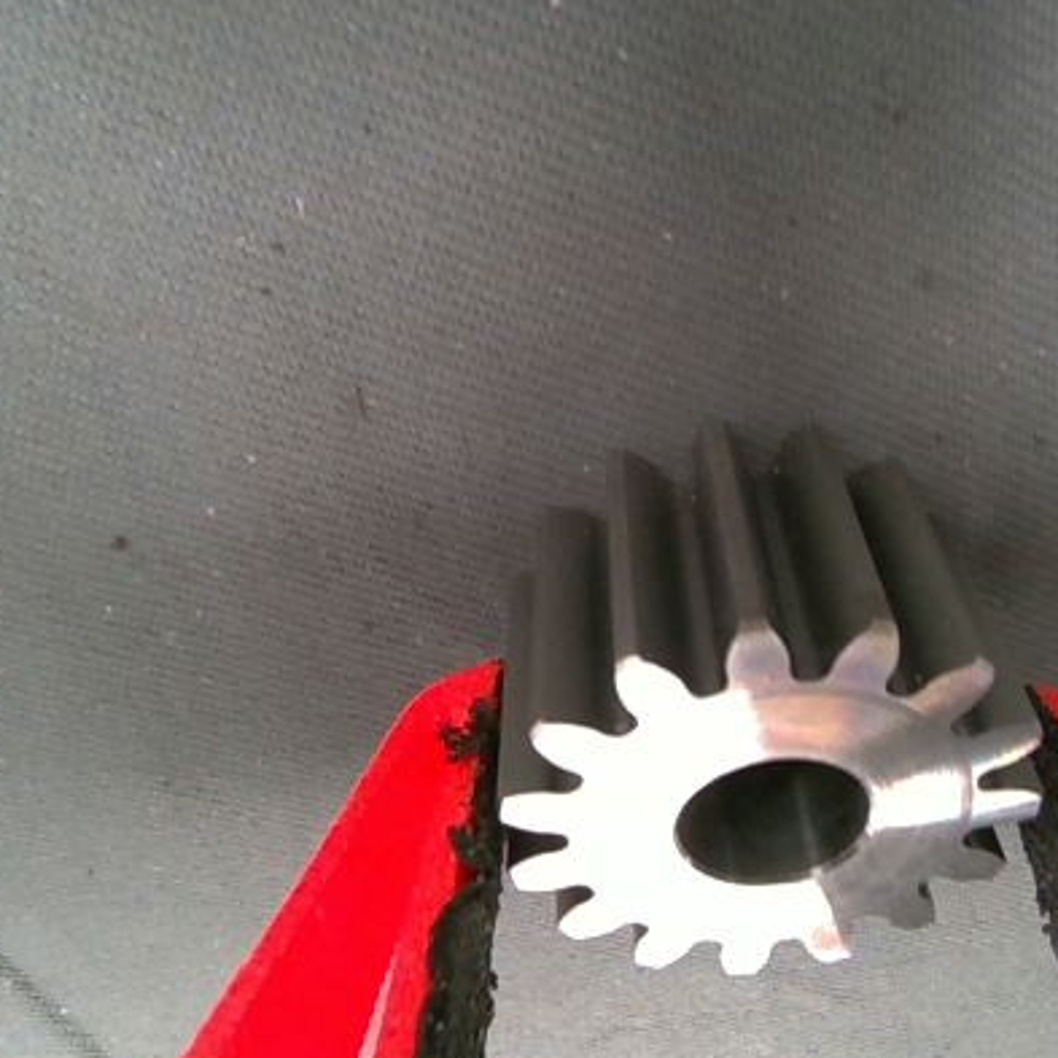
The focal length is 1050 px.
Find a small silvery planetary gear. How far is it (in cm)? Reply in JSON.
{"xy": [765, 736], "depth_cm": 7.4}
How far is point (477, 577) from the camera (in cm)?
9.5
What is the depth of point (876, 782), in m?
0.077
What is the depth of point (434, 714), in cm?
8.5
